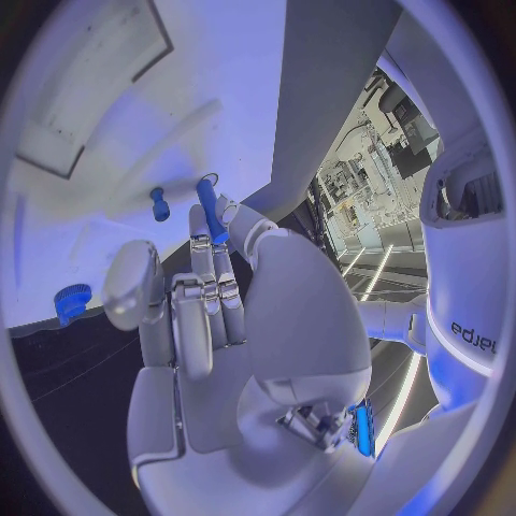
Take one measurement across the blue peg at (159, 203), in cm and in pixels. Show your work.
Actual size ≈ 2.5 cm
Edges: (156, 187), (163, 221)
Size in the image = sqrt((163 - 156)^2 + (221 - 187)^2) = 35 px
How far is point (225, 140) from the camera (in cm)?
10.9
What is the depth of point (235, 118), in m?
0.095
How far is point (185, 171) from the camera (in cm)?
10.7
